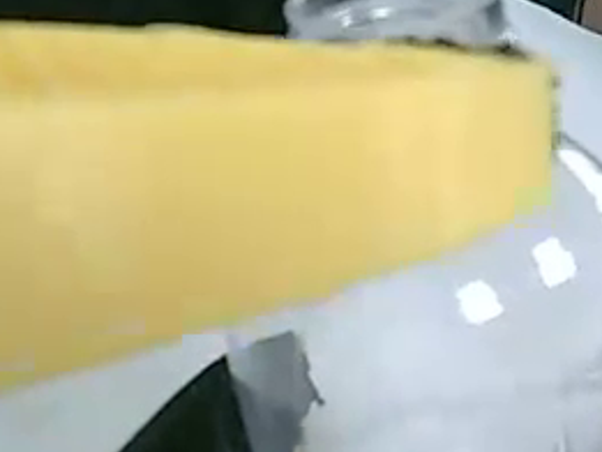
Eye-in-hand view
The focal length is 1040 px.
the bottle at 464,365 camera distance (cm): 10.4
Distance (point 351,402, point 111,413) (cm): 27.9
the bottle at 464,365 / point 358,386 distance (cm): 1.1
farther target (point 176,379, point 591,441): point 176,379
viewer distance to point 111,413 (cm): 37.5
